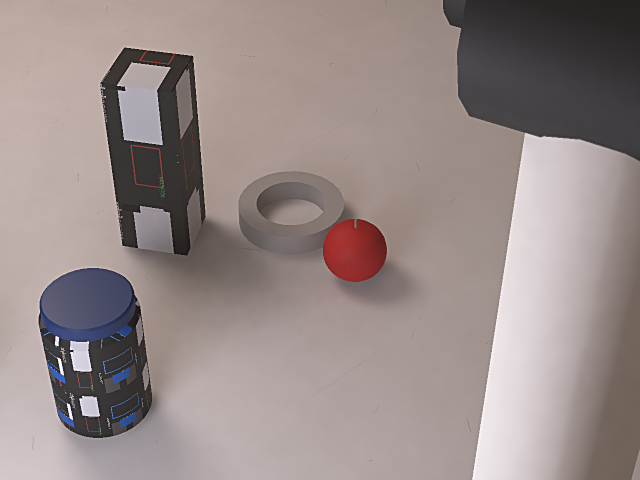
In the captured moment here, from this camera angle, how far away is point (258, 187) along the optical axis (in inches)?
51.29

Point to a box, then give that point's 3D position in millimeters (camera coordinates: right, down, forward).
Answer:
(154, 149), at (-164, -90, 1167)

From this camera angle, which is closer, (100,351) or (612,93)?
(612,93)

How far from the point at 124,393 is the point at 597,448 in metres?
0.61

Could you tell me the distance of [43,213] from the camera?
51.39 inches

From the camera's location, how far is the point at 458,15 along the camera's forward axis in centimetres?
74.8

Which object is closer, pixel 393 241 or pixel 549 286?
pixel 549 286

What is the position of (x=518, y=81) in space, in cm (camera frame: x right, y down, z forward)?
(6.6, -5.3, 39.3)

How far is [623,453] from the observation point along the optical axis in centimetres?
50.2

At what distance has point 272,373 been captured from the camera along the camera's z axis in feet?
3.68

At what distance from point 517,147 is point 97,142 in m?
0.50

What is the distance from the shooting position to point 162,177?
118.8 cm

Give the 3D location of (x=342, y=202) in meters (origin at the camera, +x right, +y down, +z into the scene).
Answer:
(0.025, -0.041, 1.283)

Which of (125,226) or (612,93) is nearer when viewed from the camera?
(612,93)

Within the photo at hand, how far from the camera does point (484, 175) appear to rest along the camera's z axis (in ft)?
4.46

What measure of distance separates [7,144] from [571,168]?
1097 mm

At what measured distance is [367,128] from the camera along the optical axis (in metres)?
1.43

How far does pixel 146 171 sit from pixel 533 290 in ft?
2.56
